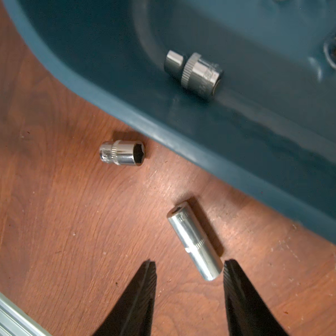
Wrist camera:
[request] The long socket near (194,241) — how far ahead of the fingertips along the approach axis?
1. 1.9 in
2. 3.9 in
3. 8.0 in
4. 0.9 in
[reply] 4
